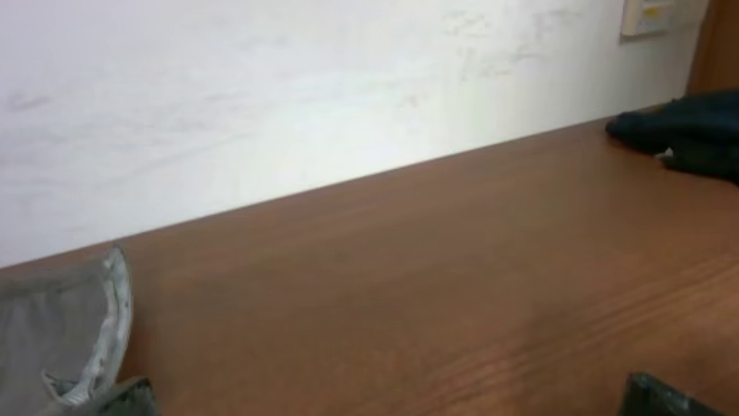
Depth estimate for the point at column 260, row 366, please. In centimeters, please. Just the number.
37.2
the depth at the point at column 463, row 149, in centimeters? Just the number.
76.3
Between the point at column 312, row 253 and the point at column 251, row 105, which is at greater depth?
point at column 251, row 105
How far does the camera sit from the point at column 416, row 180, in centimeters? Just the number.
68.0
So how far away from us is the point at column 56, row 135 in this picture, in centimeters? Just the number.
53.0
